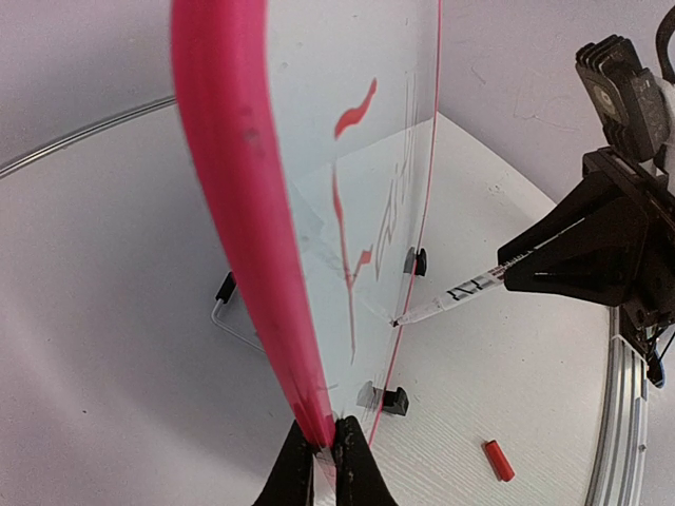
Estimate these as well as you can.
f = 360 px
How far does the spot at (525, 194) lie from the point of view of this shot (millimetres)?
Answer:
599
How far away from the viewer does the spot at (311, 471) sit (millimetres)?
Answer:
72
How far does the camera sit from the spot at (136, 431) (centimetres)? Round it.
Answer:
20
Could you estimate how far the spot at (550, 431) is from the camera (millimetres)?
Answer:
297
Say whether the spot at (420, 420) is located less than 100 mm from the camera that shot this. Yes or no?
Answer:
no
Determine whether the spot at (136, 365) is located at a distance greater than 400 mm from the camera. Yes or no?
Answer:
no
